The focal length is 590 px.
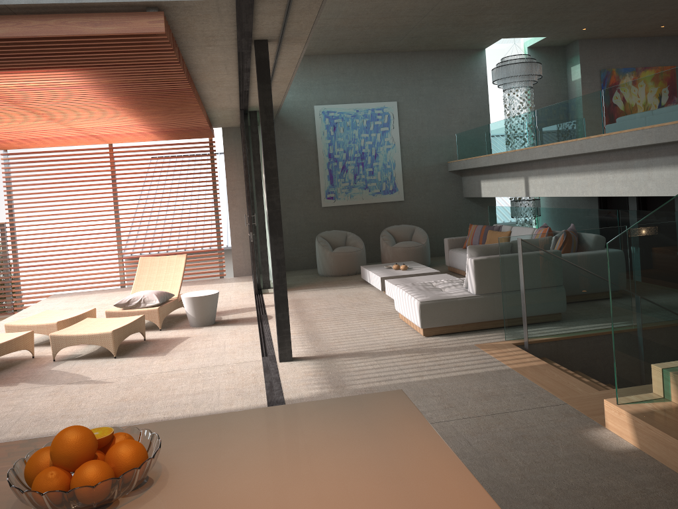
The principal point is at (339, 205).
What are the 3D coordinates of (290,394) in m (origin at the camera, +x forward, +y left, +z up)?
(4.50, 0.37, -1.45)

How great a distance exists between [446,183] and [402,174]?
965 mm

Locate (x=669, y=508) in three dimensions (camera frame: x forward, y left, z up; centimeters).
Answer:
(262, -148, -136)

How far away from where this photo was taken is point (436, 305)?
19.1 feet

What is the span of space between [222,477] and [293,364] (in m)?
4.05

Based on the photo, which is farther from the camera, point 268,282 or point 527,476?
point 268,282

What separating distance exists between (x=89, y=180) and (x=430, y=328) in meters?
7.99

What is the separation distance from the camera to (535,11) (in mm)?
9892

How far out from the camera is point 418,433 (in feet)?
4.87

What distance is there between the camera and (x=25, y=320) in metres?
7.06

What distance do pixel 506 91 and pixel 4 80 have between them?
31.9 feet

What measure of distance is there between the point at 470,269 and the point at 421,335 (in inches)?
33.1

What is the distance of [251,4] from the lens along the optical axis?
419 cm

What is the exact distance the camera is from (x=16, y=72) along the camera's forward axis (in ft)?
16.7

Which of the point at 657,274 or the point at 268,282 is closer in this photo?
the point at 657,274

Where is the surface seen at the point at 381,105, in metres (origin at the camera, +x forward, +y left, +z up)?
(12.03, -0.88, 2.05)

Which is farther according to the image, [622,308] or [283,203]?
[283,203]

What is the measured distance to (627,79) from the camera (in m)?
12.4

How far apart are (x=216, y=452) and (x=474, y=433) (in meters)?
2.50

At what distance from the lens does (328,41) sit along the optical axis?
10.8 meters

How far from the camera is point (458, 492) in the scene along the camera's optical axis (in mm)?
1185

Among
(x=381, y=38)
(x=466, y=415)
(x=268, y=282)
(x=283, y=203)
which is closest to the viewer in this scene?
(x=466, y=415)

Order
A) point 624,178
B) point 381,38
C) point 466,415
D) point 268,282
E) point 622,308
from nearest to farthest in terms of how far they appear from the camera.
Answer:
point 622,308 → point 466,415 → point 624,178 → point 268,282 → point 381,38
